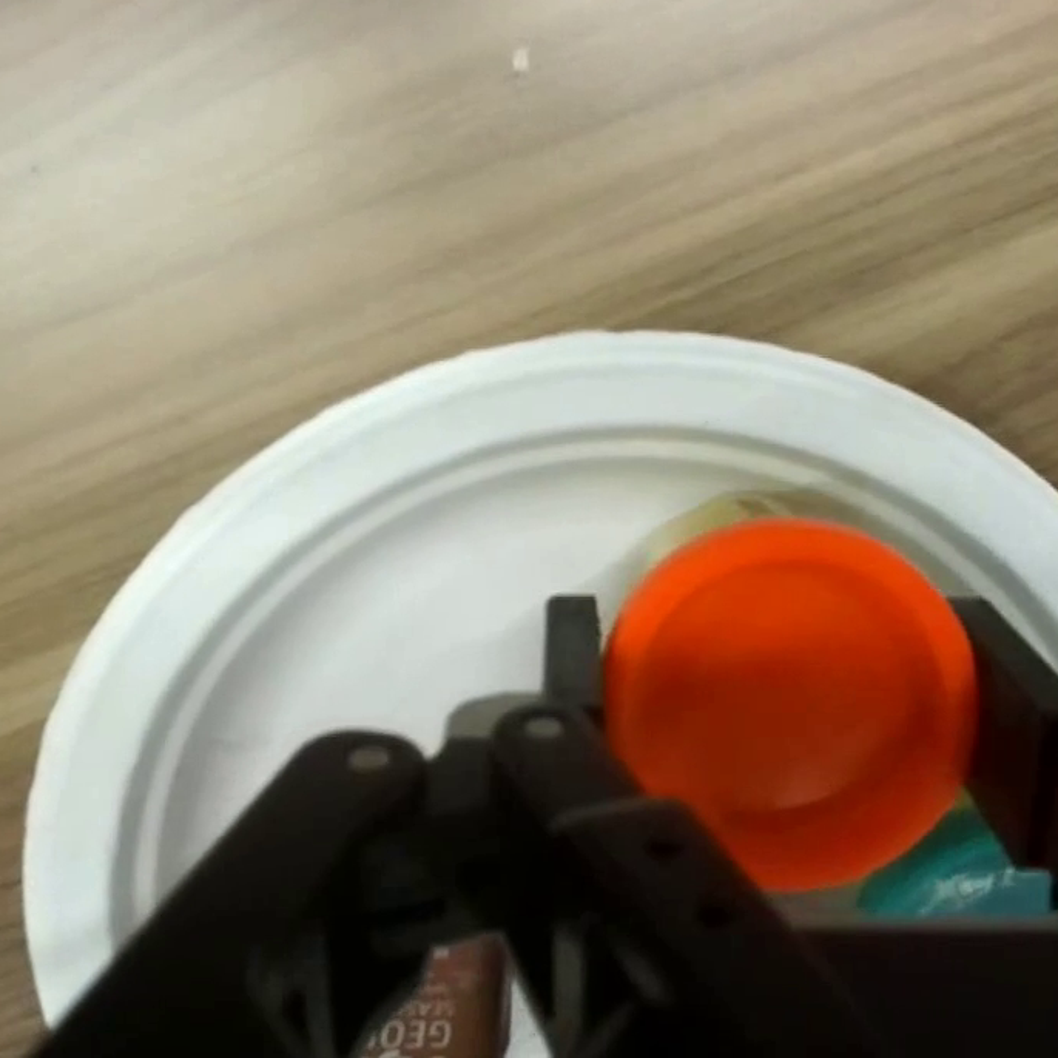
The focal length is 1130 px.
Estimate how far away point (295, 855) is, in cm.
10.1
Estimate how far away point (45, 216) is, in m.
0.196
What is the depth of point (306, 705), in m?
0.215
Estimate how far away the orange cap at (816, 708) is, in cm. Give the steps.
Actual size ≈ 5.0 cm
Opposite edges: (654, 568), (941, 816)
Size in the image = sqrt((941 - 654)^2 + (816 - 568)^2) = 379 px
Distance = focal length * actual size / size in the image = 1130 * 5.0 / 379 = 14.9 cm
